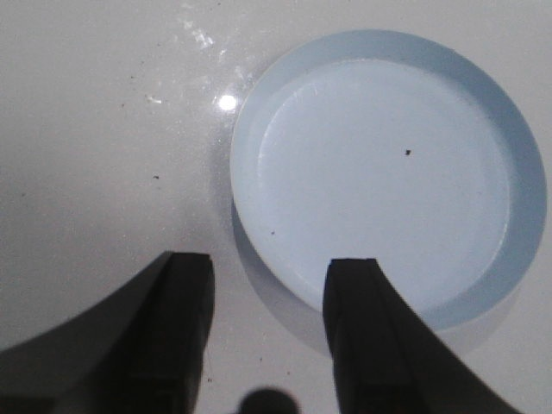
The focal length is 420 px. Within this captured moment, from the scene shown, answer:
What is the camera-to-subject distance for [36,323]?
0.222 meters

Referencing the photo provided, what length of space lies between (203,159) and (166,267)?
15.9 centimetres

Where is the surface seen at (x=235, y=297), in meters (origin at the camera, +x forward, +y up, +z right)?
(0.233, -0.061, -0.022)

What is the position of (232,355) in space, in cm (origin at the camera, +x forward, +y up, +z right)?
(22.3, -8.8, -2.3)

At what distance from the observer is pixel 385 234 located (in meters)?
0.251

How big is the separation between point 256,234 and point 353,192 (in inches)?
2.54

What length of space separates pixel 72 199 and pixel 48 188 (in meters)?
0.016

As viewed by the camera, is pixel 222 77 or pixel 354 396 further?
pixel 222 77

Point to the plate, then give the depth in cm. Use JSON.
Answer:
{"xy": [251, 147], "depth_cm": 26.4}

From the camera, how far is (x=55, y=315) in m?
0.224

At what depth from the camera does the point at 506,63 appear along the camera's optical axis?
30.1cm

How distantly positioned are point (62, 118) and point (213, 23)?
11.7 cm

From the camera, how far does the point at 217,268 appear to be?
0.781 feet

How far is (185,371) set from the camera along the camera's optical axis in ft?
0.253

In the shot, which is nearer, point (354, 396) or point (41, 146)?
point (354, 396)

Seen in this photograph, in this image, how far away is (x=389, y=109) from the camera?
281 millimetres

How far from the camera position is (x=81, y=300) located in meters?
0.227

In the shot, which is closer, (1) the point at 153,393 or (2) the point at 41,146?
(1) the point at 153,393
